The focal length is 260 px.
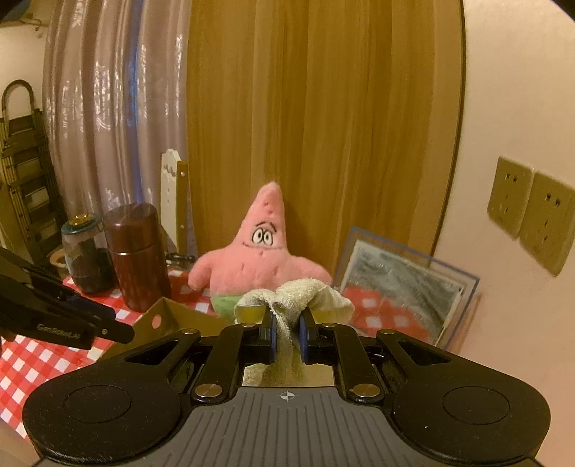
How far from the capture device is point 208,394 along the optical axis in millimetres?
53

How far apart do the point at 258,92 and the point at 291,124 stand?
0.267 ft

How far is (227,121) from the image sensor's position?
43.5cm

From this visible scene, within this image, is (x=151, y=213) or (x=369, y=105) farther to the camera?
(x=151, y=213)

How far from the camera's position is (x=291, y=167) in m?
0.46

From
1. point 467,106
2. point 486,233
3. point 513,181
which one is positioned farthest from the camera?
point 467,106

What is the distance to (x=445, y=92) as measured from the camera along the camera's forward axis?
35.2cm

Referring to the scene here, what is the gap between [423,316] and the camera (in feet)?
1.14

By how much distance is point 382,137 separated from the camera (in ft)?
1.36

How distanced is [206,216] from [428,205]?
0.44 m

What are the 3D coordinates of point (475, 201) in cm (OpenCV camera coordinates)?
(30.1, -7.4, 34.7)

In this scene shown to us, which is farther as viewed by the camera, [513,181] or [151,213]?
[151,213]

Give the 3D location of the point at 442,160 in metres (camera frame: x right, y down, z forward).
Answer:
(0.284, -0.160, 0.414)

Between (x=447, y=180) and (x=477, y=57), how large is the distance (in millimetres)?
249

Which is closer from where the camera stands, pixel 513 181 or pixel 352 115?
pixel 513 181

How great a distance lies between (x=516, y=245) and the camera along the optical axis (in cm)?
24.1

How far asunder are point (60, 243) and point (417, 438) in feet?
8.30

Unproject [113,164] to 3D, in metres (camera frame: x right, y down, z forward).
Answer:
(-1.111, -0.535, 1.389)

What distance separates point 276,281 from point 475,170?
0.37 metres

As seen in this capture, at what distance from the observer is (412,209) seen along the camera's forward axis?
46.9 cm

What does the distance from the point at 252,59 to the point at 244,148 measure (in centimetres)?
16.6

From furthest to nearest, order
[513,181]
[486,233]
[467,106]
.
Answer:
[467,106] → [486,233] → [513,181]

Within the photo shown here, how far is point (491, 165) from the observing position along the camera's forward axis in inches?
11.68
